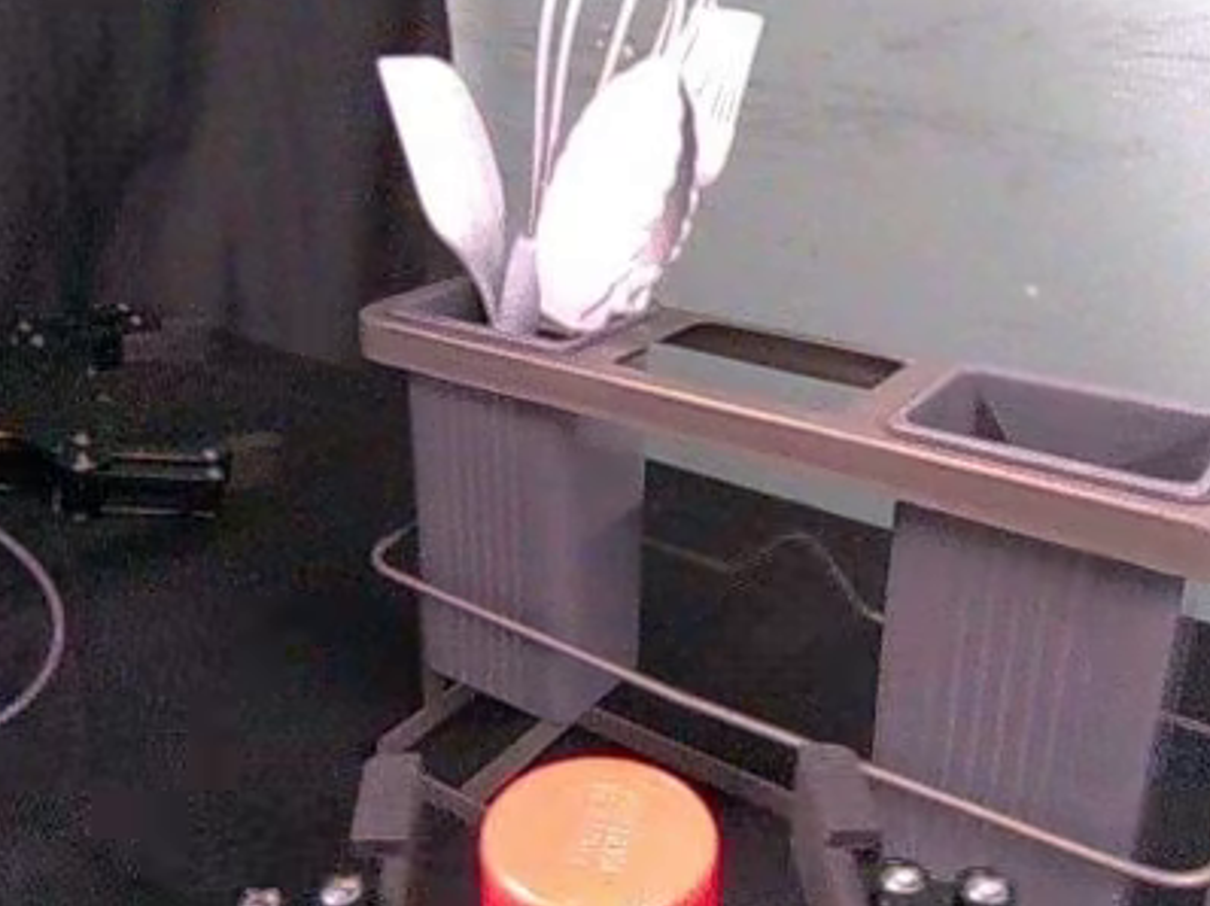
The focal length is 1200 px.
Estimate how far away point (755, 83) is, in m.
0.875
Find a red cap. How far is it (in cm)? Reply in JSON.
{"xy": [600, 846], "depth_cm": 14.7}
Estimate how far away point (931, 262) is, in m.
0.830
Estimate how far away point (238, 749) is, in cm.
41.2
